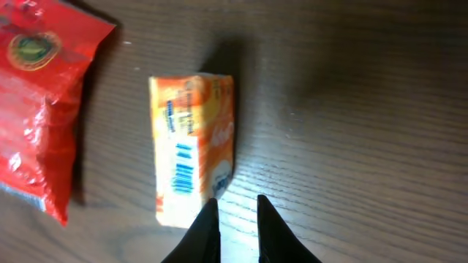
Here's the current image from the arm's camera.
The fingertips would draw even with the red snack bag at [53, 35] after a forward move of nine centimetres.
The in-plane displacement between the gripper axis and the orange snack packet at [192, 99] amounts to two centimetres left and four centimetres up.
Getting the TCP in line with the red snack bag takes eleven centimetres left and six centimetres up.
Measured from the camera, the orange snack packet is ten centimetres away.
